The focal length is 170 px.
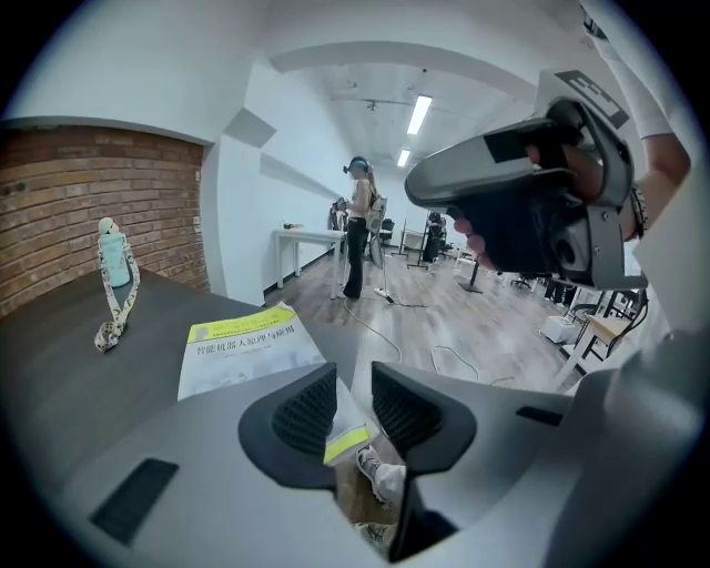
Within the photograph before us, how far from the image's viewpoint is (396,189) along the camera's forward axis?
5.74m

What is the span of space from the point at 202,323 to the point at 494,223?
1.438 ft

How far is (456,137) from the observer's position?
304.6cm

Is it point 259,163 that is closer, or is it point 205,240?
point 205,240

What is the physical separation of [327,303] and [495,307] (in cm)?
276.5

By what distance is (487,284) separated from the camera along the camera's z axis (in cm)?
352.3

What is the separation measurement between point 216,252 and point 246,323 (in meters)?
1.16

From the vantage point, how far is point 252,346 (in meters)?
0.22

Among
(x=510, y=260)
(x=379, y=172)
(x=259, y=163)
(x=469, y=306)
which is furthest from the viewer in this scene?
(x=379, y=172)

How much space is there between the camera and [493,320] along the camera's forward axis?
1.99 m

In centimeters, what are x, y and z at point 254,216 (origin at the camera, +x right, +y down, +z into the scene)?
(-88.2, -54.9, 132.4)

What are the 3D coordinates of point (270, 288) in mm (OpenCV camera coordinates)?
(-1123, 141, 2123)

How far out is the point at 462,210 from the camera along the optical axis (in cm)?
9.9

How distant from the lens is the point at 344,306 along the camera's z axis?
2.06 m

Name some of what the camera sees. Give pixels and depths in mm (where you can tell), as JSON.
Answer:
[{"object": "person", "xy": [359, 227], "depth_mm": 1912}, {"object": "white table", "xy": [304, 239], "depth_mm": 1972}, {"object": "dark table", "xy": [78, 376]}, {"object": "book", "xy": [239, 350], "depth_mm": 207}, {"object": "lanyard", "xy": [112, 305]}]

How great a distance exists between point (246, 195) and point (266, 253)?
0.87 metres

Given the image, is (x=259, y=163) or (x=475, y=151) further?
(x=259, y=163)

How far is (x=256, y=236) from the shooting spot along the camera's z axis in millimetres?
1413
